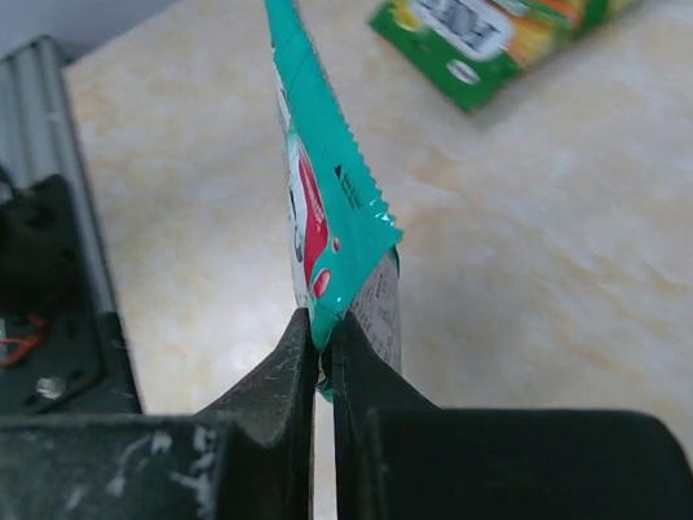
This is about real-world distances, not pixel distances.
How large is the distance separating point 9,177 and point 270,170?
259 mm

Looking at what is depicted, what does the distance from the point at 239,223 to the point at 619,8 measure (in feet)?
0.98

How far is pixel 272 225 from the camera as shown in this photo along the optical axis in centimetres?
35.5

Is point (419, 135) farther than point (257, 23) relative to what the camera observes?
No

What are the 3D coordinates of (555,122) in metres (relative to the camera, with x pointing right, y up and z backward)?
(0.137, 0.090, -0.330)

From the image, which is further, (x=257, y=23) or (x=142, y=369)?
(x=257, y=23)

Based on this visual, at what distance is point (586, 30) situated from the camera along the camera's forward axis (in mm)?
339

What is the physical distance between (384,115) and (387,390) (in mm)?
309

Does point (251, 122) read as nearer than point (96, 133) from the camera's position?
Yes

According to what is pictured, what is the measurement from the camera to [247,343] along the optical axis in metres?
0.32

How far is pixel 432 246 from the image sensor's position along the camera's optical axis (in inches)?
12.47

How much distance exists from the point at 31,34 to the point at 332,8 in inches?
13.24

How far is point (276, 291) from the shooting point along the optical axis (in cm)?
33.3

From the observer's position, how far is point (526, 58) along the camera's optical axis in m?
0.33

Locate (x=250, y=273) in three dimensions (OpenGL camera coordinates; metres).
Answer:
(-0.065, -0.009, -0.344)

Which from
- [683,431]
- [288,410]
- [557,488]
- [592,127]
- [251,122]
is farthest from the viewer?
[251,122]

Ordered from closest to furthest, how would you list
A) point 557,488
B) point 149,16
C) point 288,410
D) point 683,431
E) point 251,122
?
point 557,488
point 288,410
point 683,431
point 251,122
point 149,16

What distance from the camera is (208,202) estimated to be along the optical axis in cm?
38.0

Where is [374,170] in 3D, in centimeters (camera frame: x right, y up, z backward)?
(1.9, 6.3, -35.2)

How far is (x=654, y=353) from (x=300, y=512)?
0.857ft

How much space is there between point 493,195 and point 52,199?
13.70 inches

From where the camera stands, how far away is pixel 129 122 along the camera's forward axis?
444 millimetres

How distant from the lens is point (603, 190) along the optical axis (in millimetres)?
303
